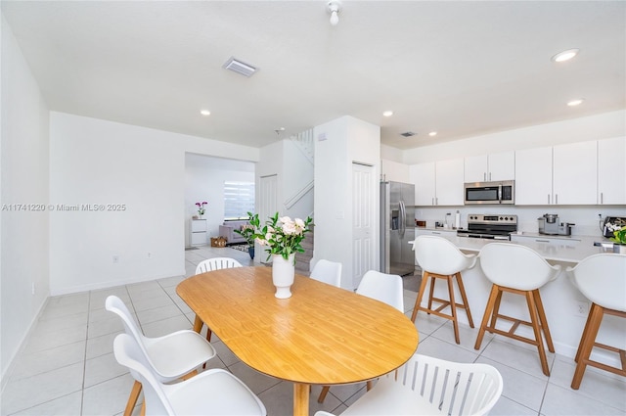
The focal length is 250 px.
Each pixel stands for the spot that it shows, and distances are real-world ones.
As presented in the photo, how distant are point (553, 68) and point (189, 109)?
4198mm

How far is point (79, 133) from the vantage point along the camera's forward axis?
3.78 m

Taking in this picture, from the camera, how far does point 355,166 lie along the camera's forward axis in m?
3.89

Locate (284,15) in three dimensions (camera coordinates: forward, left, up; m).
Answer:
(1.78, 0.21, 1.37)

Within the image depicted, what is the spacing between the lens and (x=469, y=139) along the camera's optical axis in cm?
486

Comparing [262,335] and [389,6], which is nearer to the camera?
[262,335]

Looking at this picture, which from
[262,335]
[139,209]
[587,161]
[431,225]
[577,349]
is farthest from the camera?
[431,225]

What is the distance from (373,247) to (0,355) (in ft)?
13.3

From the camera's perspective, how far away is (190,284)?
74.7 inches

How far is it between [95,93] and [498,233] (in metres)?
6.19

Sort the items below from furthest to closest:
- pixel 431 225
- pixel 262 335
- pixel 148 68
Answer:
pixel 431 225, pixel 148 68, pixel 262 335

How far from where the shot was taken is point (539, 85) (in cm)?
277

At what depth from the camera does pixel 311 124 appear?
411 cm

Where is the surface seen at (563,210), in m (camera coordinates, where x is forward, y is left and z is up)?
(3.85, -3.88, -0.05)

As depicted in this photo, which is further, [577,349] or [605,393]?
[577,349]

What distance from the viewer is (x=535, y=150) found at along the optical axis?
3.87m

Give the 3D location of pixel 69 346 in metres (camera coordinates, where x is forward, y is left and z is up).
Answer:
(2.29, 2.24, -1.28)

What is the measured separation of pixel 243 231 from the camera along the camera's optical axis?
180 centimetres

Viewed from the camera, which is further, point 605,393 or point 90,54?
point 90,54

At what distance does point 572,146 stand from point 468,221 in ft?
5.89

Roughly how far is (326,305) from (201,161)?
7348mm

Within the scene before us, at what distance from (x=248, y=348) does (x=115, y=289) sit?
405 cm

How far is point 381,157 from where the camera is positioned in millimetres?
5312
